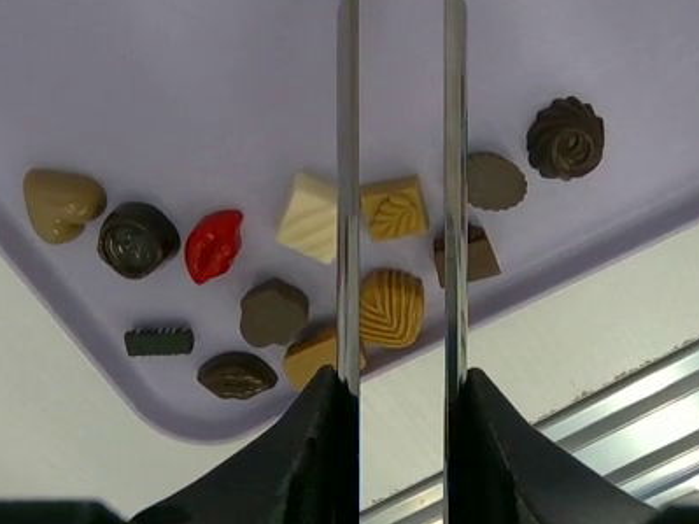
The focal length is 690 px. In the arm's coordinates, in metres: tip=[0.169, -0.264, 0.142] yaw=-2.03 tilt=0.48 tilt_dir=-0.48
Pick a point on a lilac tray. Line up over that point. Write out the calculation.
Lilac tray: at (128, 32)
Where the gripper would land: (400, 235)
Gap right in the image ≈ -0.093 m
Gap up in the image ≈ 0.069 m
Image right, in the arm's axes = (cos(yaw), sin(yaw)) = (cos(-2.03), sin(-2.03)) = (-0.443, -0.896)
Image up, in the arm's axes = (-sin(yaw), cos(yaw)) = (0.896, -0.443)
Move = gap right × image right + gap up × image up = -0.093 × (-0.443, -0.896) + 0.069 × (0.896, -0.443) = (0.103, 0.053) m
Target = tip + move = (0.169, -0.264) + (0.103, 0.053) = (0.272, -0.211) m
Distance to move = √(0.103² + 0.053²) = 0.116 m
Already lined up (within 0.02 m)? 0.116 ≥ 0.02, so no
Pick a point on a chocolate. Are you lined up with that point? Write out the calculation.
Chocolate: at (564, 134)
Where the gripper would land: (400, 235)
Gap right in the image ≈ 0.057 m
Gap up in the image ≈ 0.036 m
Image right, in the arm's axes = (cos(yaw), sin(yaw)) = (cos(-2.03), sin(-2.03)) = (-0.443, -0.896)
Image up, in the arm's axes = (-sin(yaw), cos(yaw)) = (0.896, -0.443)
Move = gap right × image right + gap up × image up = 0.057 × (-0.443, -0.896) + 0.036 × (0.896, -0.443) = (0.007, -0.067) m
Target = tip + move = (0.169, -0.264) + (0.007, -0.067) = (0.176, -0.331) m
Distance to move = √(0.007² + (-0.067)²) = 0.067 m
Lined up (within 0.02 m)? 0.067 ≥ 0.02, so no
